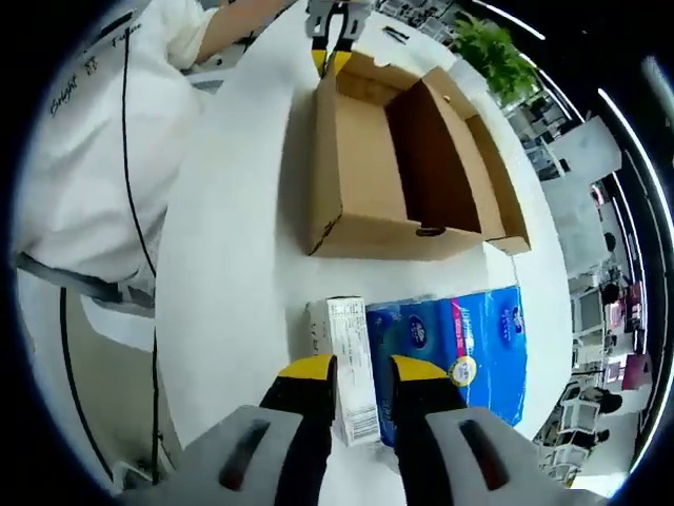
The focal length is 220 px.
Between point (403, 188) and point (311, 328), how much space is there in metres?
0.219

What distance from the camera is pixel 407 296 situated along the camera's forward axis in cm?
24.9

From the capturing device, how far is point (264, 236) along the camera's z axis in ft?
0.665

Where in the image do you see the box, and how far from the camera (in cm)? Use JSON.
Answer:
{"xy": [369, 169], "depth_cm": 27.3}

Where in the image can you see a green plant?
(495, 53)

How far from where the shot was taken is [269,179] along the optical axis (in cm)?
21.9

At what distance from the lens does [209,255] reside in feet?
0.574

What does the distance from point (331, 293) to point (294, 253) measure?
2.10 inches

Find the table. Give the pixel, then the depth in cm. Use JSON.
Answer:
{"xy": [232, 242], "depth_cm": 18.7}

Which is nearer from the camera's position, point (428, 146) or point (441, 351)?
point (441, 351)

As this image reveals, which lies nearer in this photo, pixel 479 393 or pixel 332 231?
pixel 479 393

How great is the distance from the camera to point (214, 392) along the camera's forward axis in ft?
0.464

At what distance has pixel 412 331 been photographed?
0.138m

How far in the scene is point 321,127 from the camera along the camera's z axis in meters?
0.219

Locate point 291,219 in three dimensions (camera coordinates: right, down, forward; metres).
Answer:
(-0.064, -0.037, 0.218)

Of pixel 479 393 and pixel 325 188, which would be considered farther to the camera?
pixel 325 188

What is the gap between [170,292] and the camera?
15.0 centimetres

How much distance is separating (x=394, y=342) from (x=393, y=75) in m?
0.365

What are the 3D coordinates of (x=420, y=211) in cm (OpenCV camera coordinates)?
(8.9, -6.0, 28.3)

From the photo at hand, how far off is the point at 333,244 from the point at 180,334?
0.166 m
